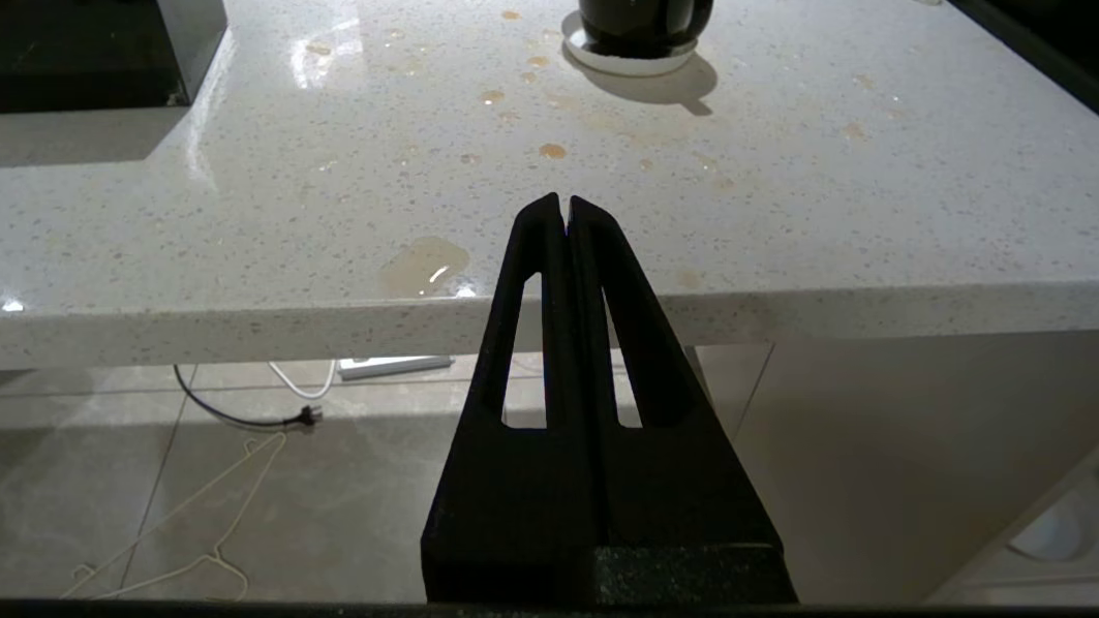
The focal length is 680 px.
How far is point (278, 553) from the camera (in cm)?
107.9
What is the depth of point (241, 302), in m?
0.314
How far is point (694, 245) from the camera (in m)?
0.348
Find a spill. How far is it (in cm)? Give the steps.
Location: (429, 263)
Opposite edges: (383, 267), (465, 267)
Size in pixels = 465 - 383 = 82 px
Physical size ~ 4.1 cm
Distance = focal length * physical size / size in pixels = 680 * 4.1 / 82 = 34.0 cm
